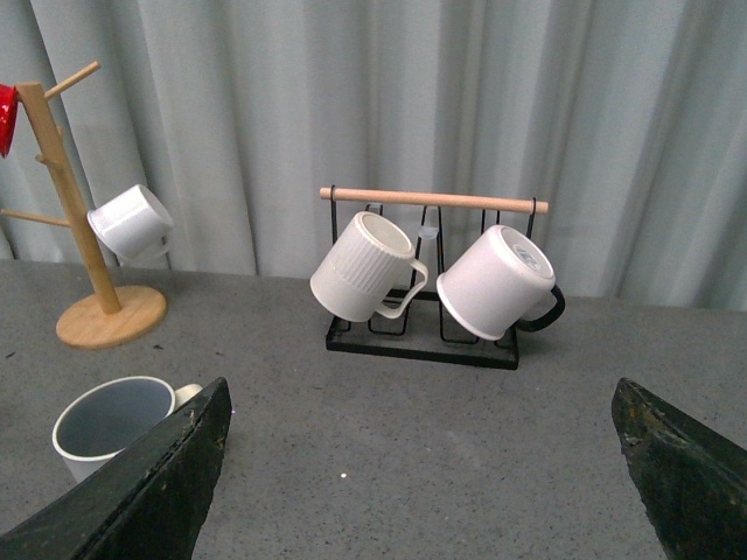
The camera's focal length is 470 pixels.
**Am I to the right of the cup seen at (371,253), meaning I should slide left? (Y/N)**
Y

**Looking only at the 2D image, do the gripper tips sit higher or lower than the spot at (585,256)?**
lower

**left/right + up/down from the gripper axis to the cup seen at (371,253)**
left by 0.012 m, down by 0.138 m

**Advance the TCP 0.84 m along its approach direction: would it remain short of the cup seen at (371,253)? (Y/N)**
N

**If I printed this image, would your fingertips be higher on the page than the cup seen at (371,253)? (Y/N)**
N

